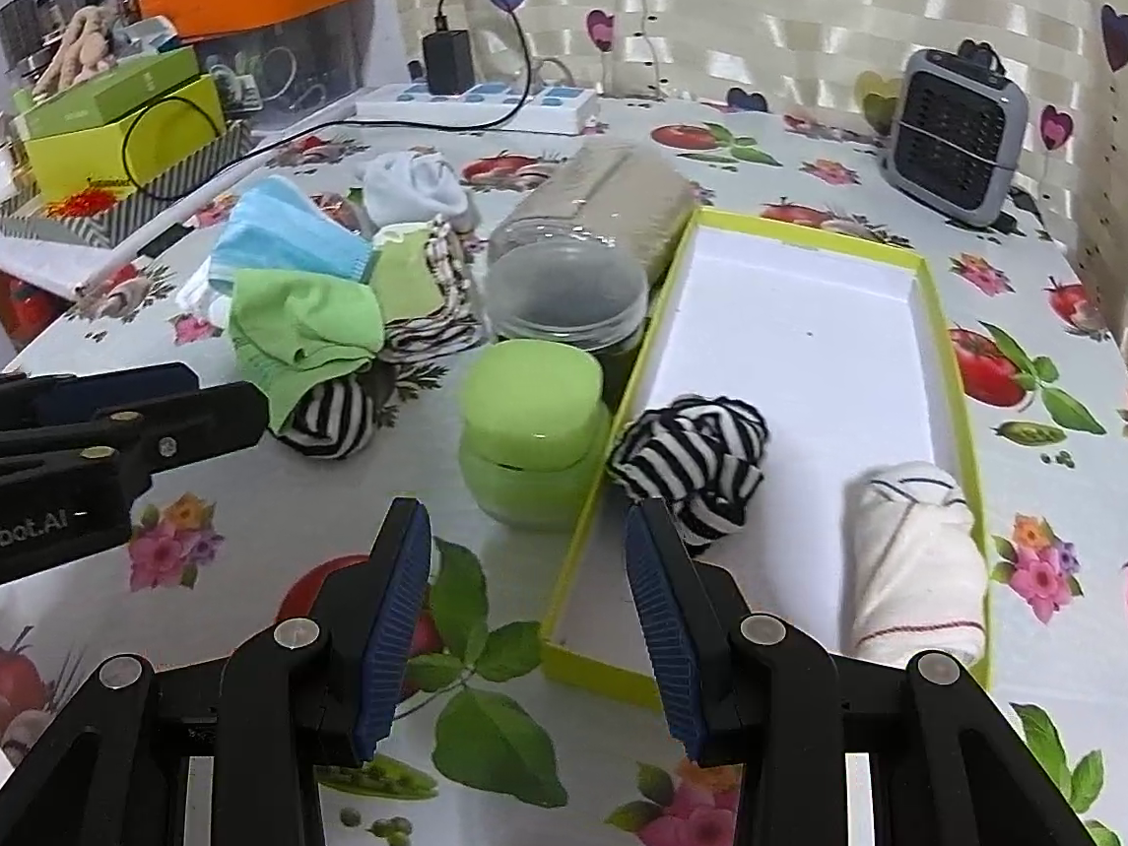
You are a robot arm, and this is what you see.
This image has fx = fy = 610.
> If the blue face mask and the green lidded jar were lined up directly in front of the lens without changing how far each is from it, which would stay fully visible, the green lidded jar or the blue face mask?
The green lidded jar
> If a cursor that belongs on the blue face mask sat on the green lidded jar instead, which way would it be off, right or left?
Right
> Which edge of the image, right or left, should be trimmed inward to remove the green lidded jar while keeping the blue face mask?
Right
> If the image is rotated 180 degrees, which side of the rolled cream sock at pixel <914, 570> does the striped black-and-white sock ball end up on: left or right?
Right
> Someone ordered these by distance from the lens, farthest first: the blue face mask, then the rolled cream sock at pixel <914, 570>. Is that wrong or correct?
Correct
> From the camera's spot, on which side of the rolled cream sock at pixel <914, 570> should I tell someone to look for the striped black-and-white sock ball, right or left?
Left
